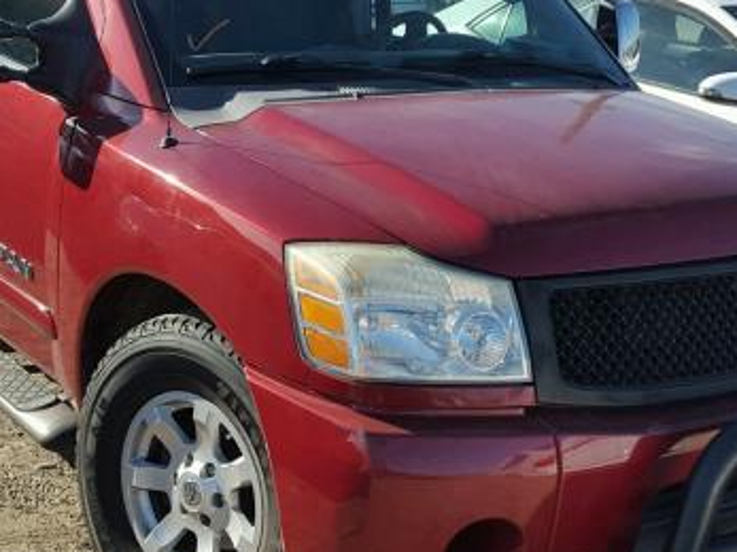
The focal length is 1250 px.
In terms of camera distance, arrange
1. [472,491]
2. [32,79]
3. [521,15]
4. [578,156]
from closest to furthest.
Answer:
1. [472,491]
2. [578,156]
3. [32,79]
4. [521,15]

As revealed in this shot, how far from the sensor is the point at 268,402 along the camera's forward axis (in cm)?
251

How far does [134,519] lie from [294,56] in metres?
1.30

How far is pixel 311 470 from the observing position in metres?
2.42

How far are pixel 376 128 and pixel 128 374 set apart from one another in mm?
821

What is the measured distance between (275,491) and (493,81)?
151 cm

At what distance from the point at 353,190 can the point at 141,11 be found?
1.02 meters

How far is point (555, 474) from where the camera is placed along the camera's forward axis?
2367mm

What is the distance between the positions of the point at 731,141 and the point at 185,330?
57.4 inches

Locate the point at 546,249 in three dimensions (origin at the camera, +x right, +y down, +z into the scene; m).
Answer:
(0.35, -0.05, 2.45)

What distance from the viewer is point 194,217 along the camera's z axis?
272cm

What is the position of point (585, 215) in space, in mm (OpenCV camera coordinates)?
(438, -122, 2537)

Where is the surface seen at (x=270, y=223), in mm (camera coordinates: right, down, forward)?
(-200, -106, 2546)

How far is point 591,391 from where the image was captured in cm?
245

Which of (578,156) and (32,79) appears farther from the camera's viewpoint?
(32,79)

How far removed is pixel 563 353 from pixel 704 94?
3346mm

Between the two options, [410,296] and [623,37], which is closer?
[410,296]

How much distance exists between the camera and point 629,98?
11.7 ft

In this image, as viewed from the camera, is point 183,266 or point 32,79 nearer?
point 183,266

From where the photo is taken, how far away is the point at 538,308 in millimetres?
2430

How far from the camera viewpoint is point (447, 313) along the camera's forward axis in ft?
7.94

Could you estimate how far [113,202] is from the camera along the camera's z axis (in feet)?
9.87

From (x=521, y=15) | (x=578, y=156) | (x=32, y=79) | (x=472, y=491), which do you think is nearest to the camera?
(x=472, y=491)
